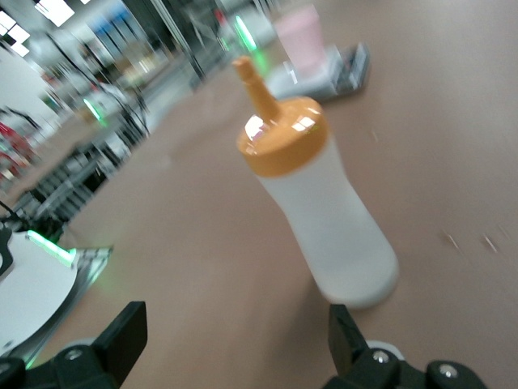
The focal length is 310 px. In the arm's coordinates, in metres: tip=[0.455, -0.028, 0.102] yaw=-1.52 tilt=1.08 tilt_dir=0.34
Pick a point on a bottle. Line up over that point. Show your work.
Bottle: pixel (286, 143)
Where the gripper would land: (316, 380)
Offset right in the image: about 0.057 m (measured parallel to the ground, though from here the point appears left of the landing spot)
Offset up in the image: about 0.034 m
Image right, in the arm's axes = (cos(yaw), sin(yaw)) = (cos(-1.52), sin(-1.52)) = (0.051, -0.999)
Image up, in the arm's axes = (-sin(yaw), cos(yaw)) = (0.999, 0.051)
Move = offset right * image right + offset up * image up = 0.057 * (0.051, -0.999) + 0.034 * (0.999, 0.051) = (0.037, -0.055) m
New position = tip + move = (0.455, -0.028) + (0.037, -0.055) = (0.492, -0.083) m
Distance to move = sqrt(0.037^2 + (-0.055)^2) = 0.066 m
Already lined up (within 0.02 m)? 0.066 >= 0.02, so no
